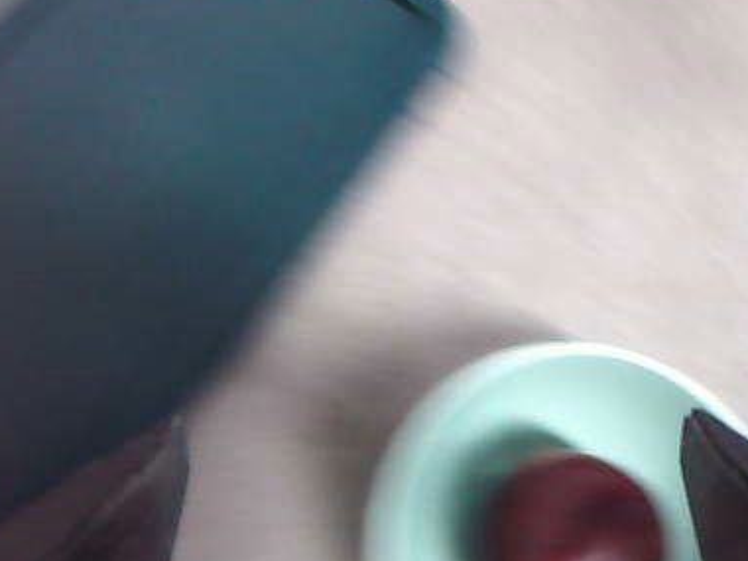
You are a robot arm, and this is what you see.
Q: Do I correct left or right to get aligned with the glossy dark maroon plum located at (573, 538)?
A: right
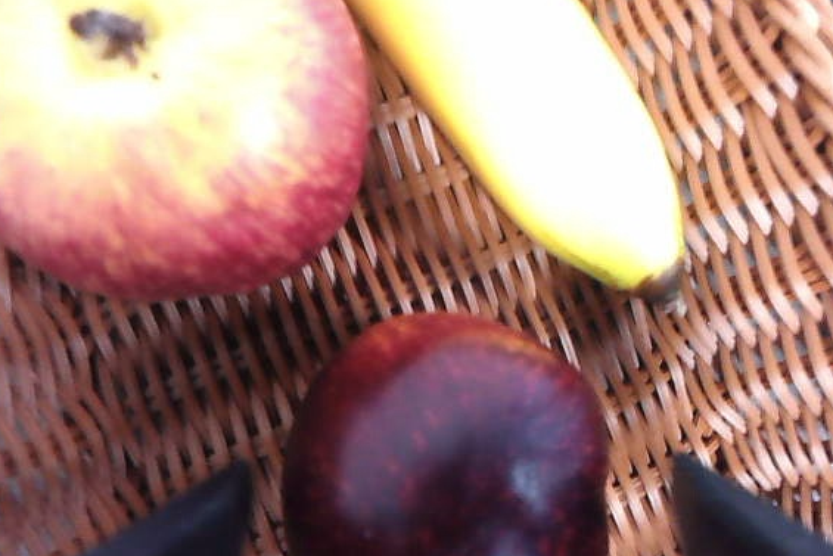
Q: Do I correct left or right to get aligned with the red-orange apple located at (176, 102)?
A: left
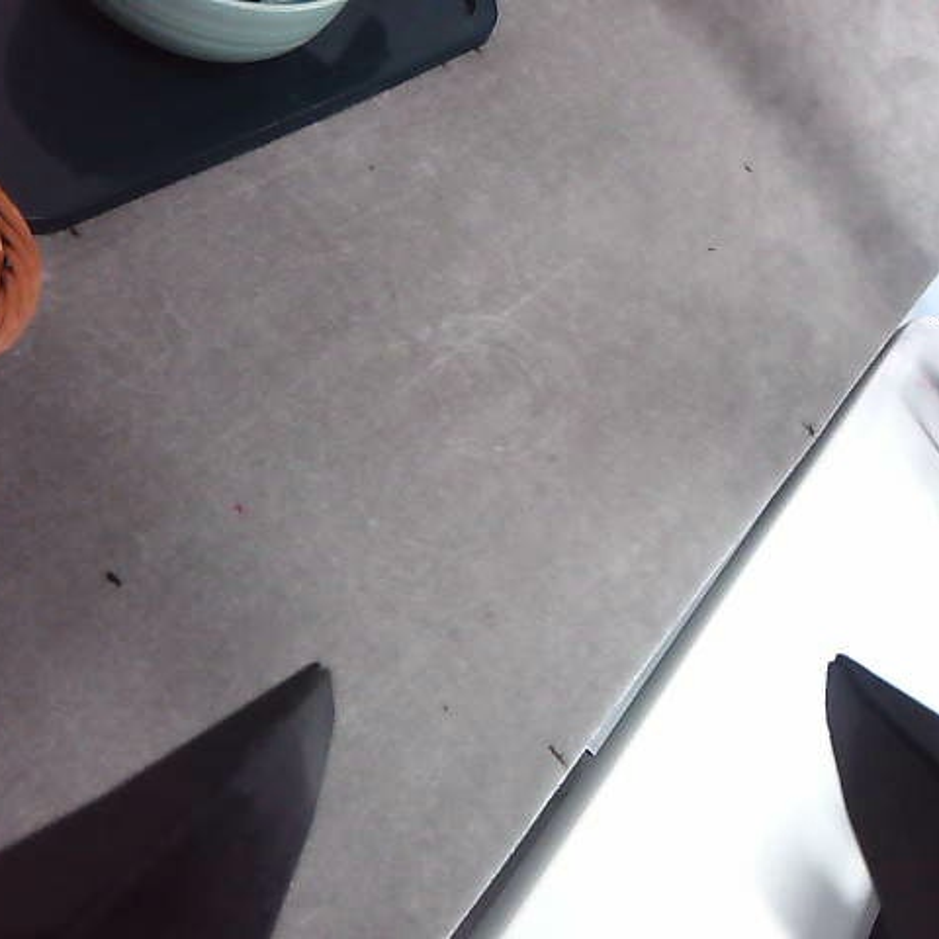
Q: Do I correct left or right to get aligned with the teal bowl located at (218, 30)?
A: left
